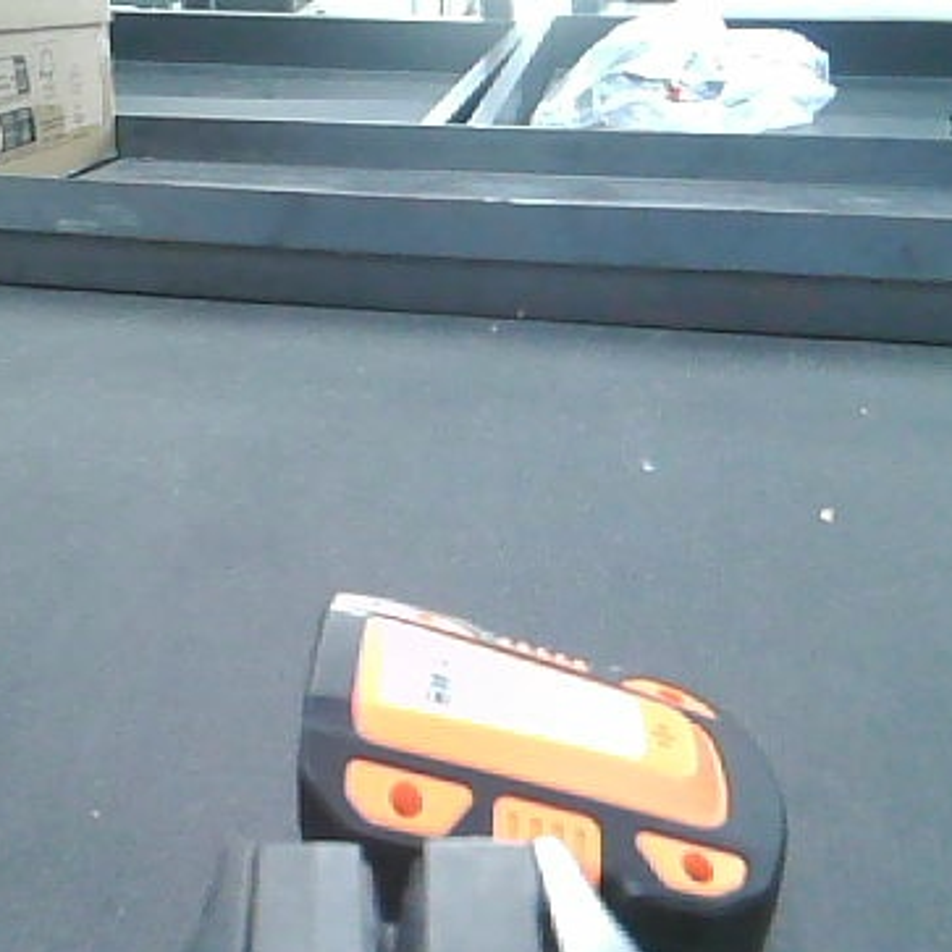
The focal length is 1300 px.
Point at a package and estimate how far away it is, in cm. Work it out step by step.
Pixel: (670, 72)
Edges: (575, 66), (827, 66)
Size in the image = 827 − 575 = 252 px
Real size ≈ 28.5 cm
Distance = focal length × real size / size in the image = 1300 × 28.5 / 252 = 147.0 cm
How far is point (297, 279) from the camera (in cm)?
87.7
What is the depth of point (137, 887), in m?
0.453
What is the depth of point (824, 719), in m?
0.514
